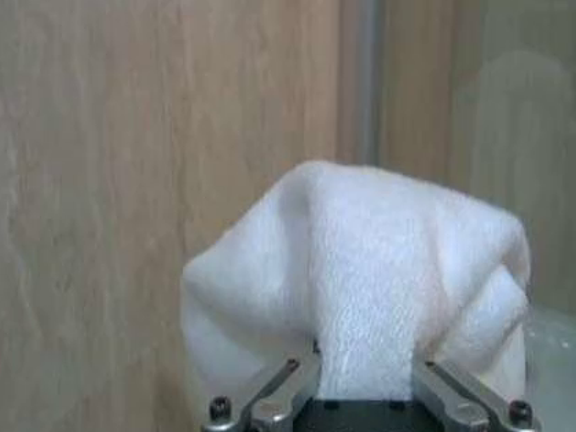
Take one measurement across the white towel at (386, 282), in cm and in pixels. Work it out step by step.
Real size ≈ 17.6 cm
Edges: (182, 275), (524, 287)
Size in pixels = sqrt((524 - 182)^2 + (287 - 275)^2) = 342 px
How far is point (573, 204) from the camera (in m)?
0.491
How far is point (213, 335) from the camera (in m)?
0.237
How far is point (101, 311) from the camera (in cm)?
28.8
